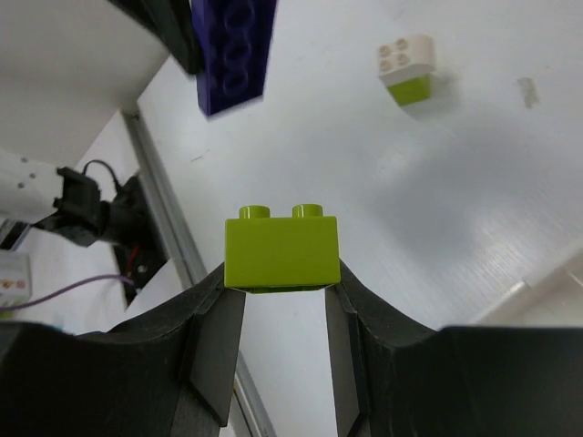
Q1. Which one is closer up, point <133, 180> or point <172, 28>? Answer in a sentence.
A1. Point <172, 28> is closer.

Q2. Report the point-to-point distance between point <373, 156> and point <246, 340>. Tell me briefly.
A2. About 248 millimetres, straight-line.

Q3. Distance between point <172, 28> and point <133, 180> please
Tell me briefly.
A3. Just about 528 millimetres.

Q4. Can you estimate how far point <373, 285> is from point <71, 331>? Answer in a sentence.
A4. The distance is about 571 millimetres.

